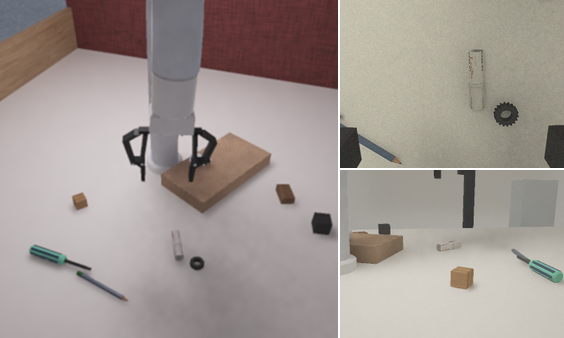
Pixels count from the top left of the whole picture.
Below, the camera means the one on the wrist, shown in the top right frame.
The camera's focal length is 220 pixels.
[request] Check: the pencil at (363, 140) nearer than 0.1 meters to camera? Write 1 for yes and 0 for no.
[reply] 0
[request] What's the z-distance of the spot at pixel (529, 55) from the camera in metres?
[reply] 0.247 meters
[request] How far does the gear at (508, 119) lie from the point of view of this shot in metres?
[reply] 0.264 meters
